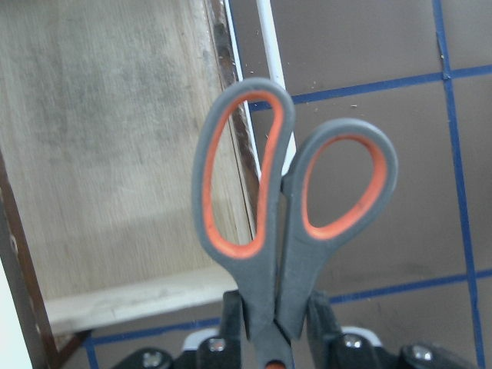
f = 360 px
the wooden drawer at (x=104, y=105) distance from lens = 28 centimeters
